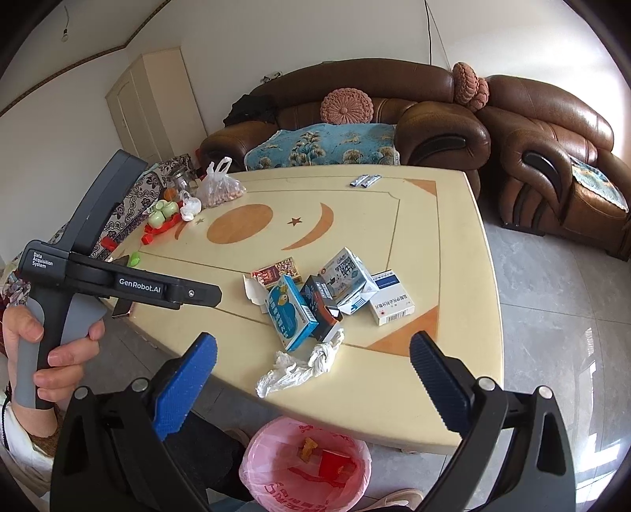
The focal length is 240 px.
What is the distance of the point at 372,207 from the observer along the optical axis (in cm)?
58.2

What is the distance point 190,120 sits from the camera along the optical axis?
7.128ft

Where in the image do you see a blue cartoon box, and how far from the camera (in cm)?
(290, 311), 35.1 cm

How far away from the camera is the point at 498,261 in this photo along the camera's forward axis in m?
0.919

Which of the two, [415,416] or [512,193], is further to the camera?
[512,193]

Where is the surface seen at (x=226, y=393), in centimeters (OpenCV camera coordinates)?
(-31.9, 47.2, 76.9)

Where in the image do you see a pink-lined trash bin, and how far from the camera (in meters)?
(305, 462), 0.537 meters

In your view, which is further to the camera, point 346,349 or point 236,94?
point 236,94

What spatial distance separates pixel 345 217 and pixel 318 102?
1.462m

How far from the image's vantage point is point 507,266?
0.884 meters

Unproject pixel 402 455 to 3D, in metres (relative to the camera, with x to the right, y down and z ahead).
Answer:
(0.261, 0.548, 0.506)

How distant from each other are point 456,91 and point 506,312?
1.422m

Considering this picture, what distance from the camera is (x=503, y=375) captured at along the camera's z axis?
9.26 inches

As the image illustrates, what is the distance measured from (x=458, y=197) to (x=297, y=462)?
881 mm

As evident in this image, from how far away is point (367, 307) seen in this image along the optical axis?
37.7 cm

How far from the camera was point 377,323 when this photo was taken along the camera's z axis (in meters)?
0.345

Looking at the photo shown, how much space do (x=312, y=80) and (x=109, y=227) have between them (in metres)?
1.877

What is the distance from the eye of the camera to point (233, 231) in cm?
63.4

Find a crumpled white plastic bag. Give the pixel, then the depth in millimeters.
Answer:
(297, 366), 313 millimeters

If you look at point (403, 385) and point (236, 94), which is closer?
point (403, 385)
